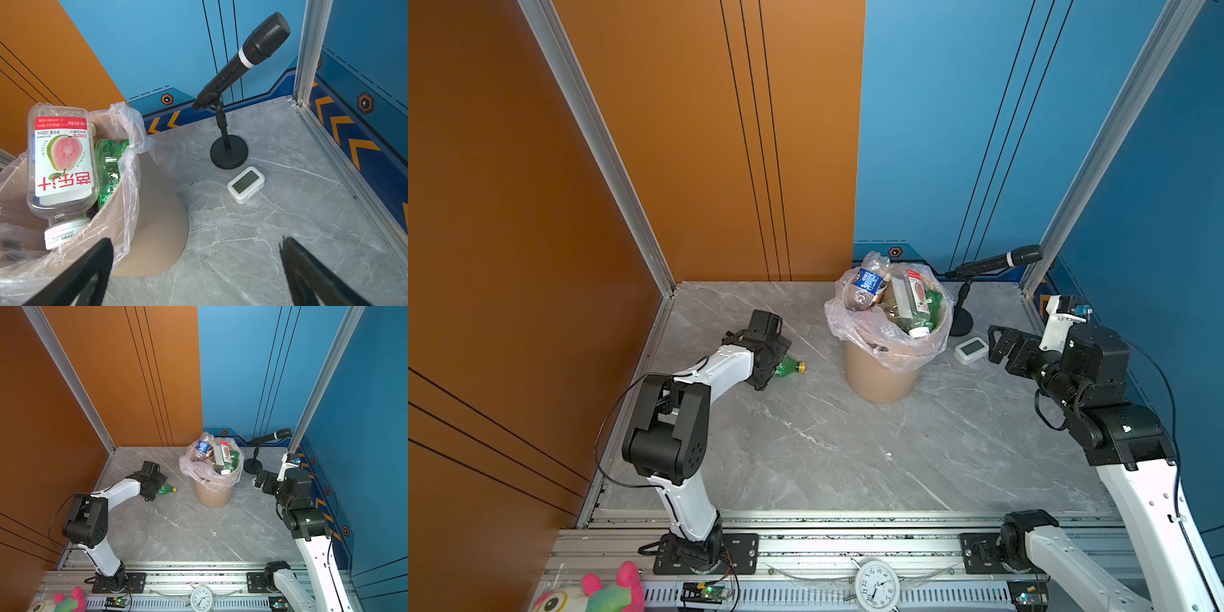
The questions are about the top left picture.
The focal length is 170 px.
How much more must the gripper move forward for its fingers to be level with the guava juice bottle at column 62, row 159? 11.1 cm
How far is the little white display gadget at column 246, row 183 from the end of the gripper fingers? 35.6 cm
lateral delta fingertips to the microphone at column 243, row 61 right by 8.3 cm
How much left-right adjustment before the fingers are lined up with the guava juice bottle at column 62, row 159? left by 15.2 cm
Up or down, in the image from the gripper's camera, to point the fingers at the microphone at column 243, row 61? up
